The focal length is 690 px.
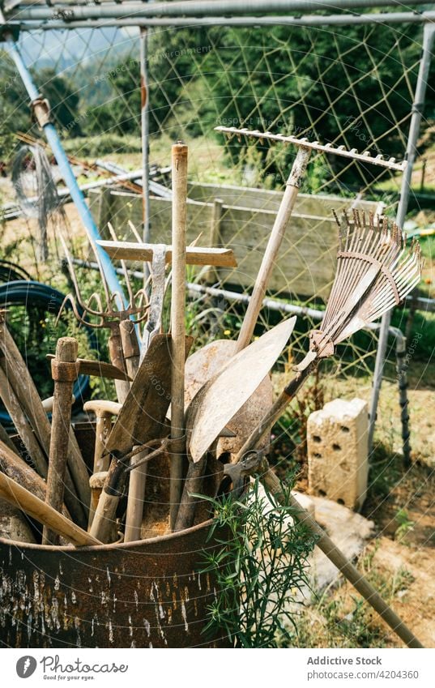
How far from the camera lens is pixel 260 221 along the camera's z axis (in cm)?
330

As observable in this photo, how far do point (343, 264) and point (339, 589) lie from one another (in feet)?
4.22

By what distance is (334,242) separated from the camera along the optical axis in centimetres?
319

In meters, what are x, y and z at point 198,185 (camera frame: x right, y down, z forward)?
(-0.10, -0.83, 3.57)

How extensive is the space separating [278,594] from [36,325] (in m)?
1.91

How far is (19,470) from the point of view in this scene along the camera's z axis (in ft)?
5.08

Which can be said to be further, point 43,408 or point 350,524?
point 350,524

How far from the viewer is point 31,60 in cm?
312

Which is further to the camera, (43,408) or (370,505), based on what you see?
(370,505)

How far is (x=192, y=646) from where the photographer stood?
1.54 m

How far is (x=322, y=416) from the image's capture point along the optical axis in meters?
2.75

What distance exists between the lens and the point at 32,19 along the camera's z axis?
277 centimetres

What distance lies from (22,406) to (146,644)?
0.62m

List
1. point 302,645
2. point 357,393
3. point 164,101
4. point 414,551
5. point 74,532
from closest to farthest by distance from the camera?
point 74,532 → point 302,645 → point 414,551 → point 357,393 → point 164,101

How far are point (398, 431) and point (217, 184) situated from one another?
5.52 ft

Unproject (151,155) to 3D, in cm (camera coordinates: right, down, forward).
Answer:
(-49, -139, 507)

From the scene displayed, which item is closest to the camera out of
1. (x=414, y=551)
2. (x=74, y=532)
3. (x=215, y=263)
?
(x=74, y=532)

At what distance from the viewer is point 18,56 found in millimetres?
2832

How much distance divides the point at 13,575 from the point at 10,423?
4.24 feet

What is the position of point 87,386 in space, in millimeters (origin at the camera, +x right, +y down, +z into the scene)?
(-556, 184, 2945)

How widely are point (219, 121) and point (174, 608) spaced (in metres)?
1.44

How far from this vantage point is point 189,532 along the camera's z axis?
1.40m

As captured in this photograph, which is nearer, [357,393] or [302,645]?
[302,645]
